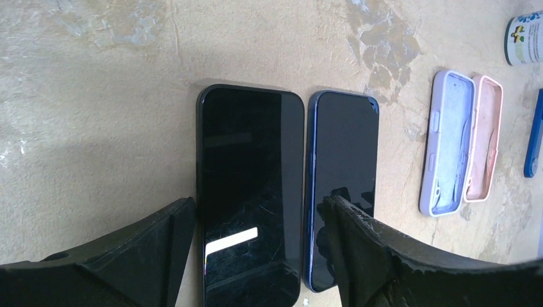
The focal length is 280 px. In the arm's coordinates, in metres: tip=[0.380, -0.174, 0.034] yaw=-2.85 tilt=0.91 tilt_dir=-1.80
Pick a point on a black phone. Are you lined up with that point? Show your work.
Black phone: pixel (250, 160)
Spot straight below the gripper: (245, 196)
Offset right in the picture ≈ 0.002 m
Offset up in the picture ≈ 0.022 m
Picture right, in the arm's axes = (cos(yaw), sin(yaw)) = (cos(-2.85), sin(-2.85)) = (-0.958, -0.287)
Picture up, in the arm's axes = (-sin(yaw), cos(yaw)) = (0.287, -0.958)
Move = offset right × picture right + offset up × picture up = 0.002 × (-0.958, -0.287) + 0.022 × (0.287, -0.958) = (0.004, -0.022) m
Goal = tip + move = (0.380, -0.174) + (0.004, -0.022) = (0.384, -0.196) m
Length of the move = √(0.004² + (-0.022)²) = 0.022 m
Lined up (within 0.02 m)? 0.022 ≥ 0.02, so no
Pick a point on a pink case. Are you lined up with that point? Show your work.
Pink case: pixel (489, 89)
Spot straight below the gripper: (245, 196)
Offset right in the picture ≈ 0.343 m
Offset up in the picture ≈ 0.097 m
Picture right, in the arm's axes = (cos(yaw), sin(yaw)) = (cos(-2.85), sin(-2.85)) = (-0.958, -0.287)
Picture up, in the arm's axes = (-sin(yaw), cos(yaw)) = (0.287, -0.958)
Move = offset right × picture right + offset up × picture up = 0.343 × (-0.958, -0.287) + 0.097 × (0.287, -0.958) = (-0.301, -0.191) m
Goal = tip + move = (0.380, -0.174) + (-0.301, -0.191) = (0.079, -0.365) m
Length of the move = √((-0.301)² + (-0.191)²) = 0.356 m
Lined up (within 0.02 m)? 0.356 ≥ 0.02, so no
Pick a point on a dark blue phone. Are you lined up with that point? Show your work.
Dark blue phone: pixel (344, 113)
Spot straight below the gripper: (245, 196)
Offset right in the picture ≈ 0.078 m
Offset up in the picture ≈ 0.053 m
Picture right, in the arm's axes = (cos(yaw), sin(yaw)) = (cos(-2.85), sin(-2.85)) = (-0.958, -0.287)
Picture up, in the arm's axes = (-sin(yaw), cos(yaw)) = (0.287, -0.958)
Move = offset right × picture right + offset up × picture up = 0.078 × (-0.958, -0.287) + 0.053 × (0.287, -0.958) = (-0.060, -0.073) m
Goal = tip + move = (0.380, -0.174) + (-0.060, -0.073) = (0.320, -0.247) m
Length of the move = √((-0.060)² + (-0.073)²) = 0.094 m
Lined up (within 0.02 m)? 0.094 ≥ 0.02, so no
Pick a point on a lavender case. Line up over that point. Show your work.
Lavender case: pixel (453, 91)
Spot straight below the gripper: (245, 196)
Offset right in the picture ≈ 0.250 m
Offset up in the picture ≈ 0.087 m
Picture right, in the arm's axes = (cos(yaw), sin(yaw)) = (cos(-2.85), sin(-2.85)) = (-0.958, -0.287)
Picture up, in the arm's axes = (-sin(yaw), cos(yaw)) = (0.287, -0.958)
Move = offset right × picture right + offset up × picture up = 0.250 × (-0.958, -0.287) + 0.087 × (0.287, -0.958) = (-0.215, -0.155) m
Goal = tip + move = (0.380, -0.174) + (-0.215, -0.155) = (0.165, -0.329) m
Length of the move = √((-0.215)² + (-0.155)²) = 0.265 m
Lined up before moving (within 0.02 m)? 0.265 ≥ 0.02, so no
